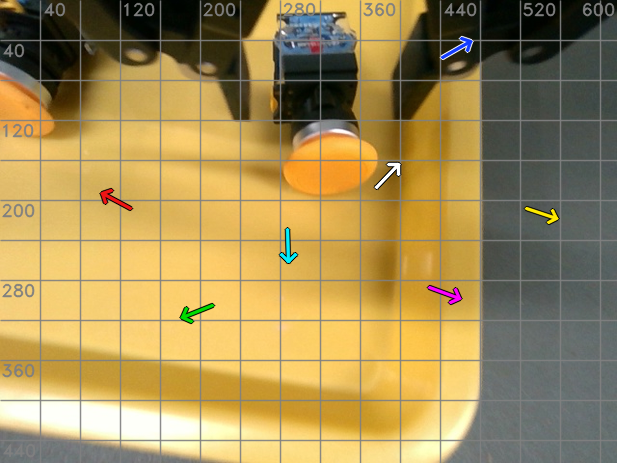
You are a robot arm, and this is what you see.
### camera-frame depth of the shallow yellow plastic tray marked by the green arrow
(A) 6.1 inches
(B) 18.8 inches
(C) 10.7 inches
(A) 6.1 inches

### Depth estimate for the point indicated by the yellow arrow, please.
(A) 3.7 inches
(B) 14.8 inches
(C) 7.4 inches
(C) 7.4 inches

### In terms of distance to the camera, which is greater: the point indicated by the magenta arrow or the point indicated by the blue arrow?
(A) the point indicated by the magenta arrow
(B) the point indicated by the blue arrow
(A) the point indicated by the magenta arrow

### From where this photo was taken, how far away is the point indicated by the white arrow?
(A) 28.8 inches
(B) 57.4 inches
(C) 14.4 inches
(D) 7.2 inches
(D) 7.2 inches

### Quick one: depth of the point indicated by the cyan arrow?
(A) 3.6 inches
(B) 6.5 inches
(B) 6.5 inches

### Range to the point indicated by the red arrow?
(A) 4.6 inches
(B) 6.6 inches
(B) 6.6 inches

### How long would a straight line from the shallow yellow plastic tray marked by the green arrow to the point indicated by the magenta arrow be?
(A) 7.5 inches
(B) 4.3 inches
(B) 4.3 inches

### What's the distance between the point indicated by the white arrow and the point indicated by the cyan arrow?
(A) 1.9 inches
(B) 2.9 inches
(B) 2.9 inches

